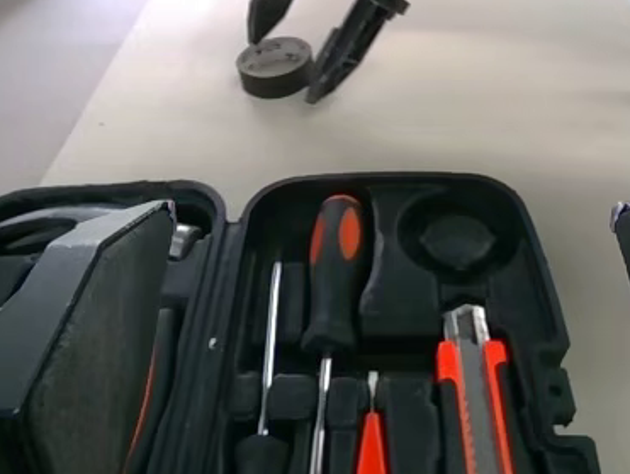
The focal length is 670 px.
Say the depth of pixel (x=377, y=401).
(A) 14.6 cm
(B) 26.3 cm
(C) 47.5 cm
(B)
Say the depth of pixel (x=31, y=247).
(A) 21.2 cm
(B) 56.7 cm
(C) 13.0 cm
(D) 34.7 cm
(D)
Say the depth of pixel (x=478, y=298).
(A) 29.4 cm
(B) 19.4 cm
(A)
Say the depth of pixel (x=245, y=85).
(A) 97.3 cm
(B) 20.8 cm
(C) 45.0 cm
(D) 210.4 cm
(C)
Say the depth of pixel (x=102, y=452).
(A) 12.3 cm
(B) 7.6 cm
(B)
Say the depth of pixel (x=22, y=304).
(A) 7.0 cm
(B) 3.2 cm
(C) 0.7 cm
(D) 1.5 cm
(A)
